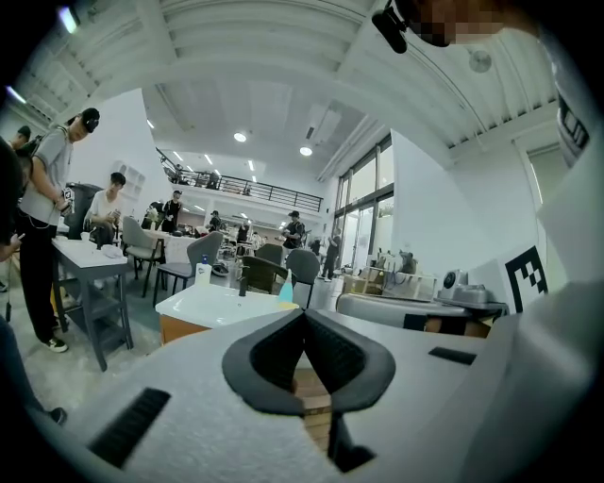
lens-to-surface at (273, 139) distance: 5.15 m
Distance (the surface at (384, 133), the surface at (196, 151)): 7.68 m
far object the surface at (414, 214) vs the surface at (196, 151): The surface at (196, 151)
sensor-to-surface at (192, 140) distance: 4.63 m
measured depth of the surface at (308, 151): 5.37 m
